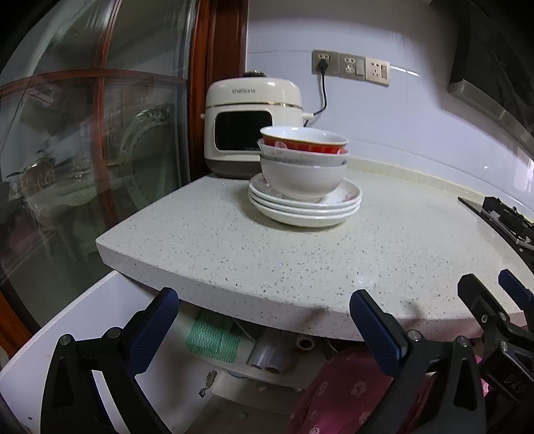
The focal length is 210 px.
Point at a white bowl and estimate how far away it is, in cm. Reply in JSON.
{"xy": [297, 181], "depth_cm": 21.0}
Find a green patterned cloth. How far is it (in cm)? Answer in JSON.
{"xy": [214, 336], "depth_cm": 39.8}
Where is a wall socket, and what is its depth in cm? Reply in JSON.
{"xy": [330, 68], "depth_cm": 46.4}
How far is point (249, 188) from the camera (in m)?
0.24
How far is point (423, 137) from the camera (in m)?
0.47
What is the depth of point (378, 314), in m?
0.08
